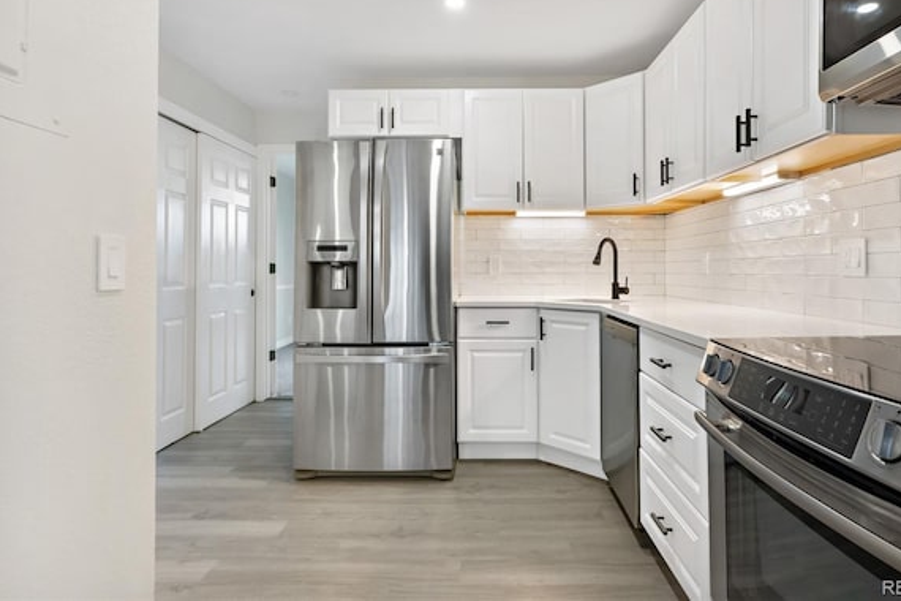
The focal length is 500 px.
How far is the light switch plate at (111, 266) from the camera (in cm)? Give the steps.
Opposite edges: (111, 234), (111, 291)
Physical size ~ 10.6 cm
Size in the image = 291 - 234 = 57 px
Distance from the camera = focal length * physical size / size in the image = 500 * 10.6 / 57 = 93.0 cm
